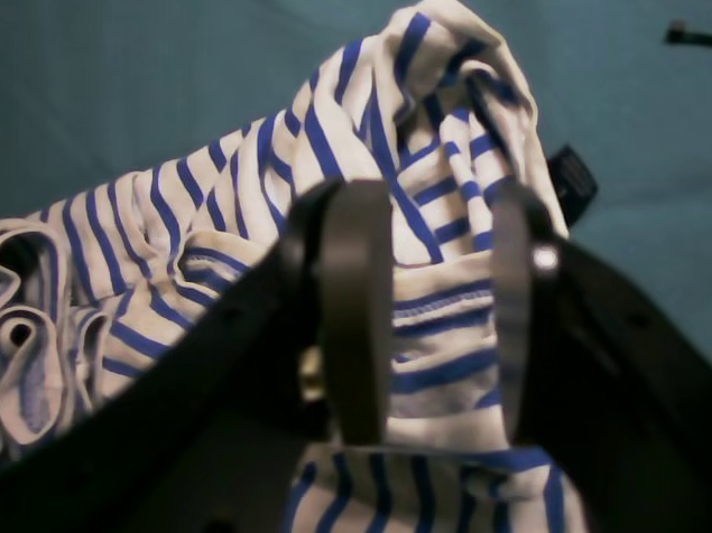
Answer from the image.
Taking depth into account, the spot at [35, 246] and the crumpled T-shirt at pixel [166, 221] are 0.070 metres apart.
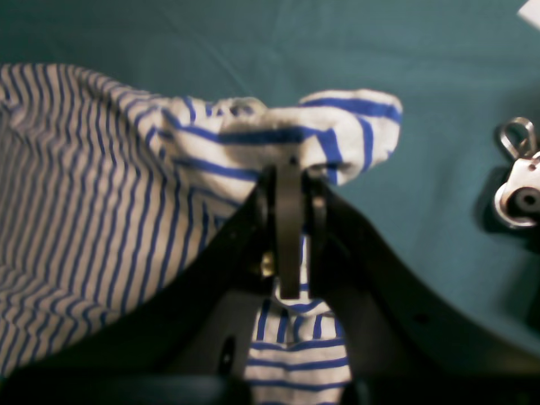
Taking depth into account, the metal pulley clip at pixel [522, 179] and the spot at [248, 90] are 0.228 metres apart.
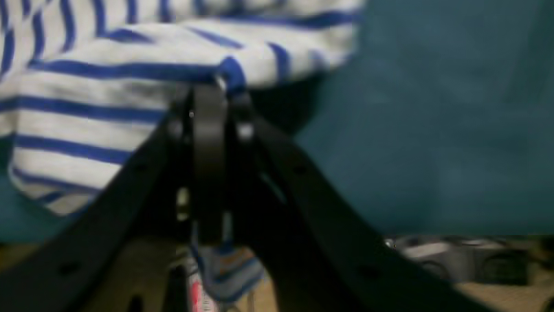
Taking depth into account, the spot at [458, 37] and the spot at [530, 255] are 0.785 metres apart.
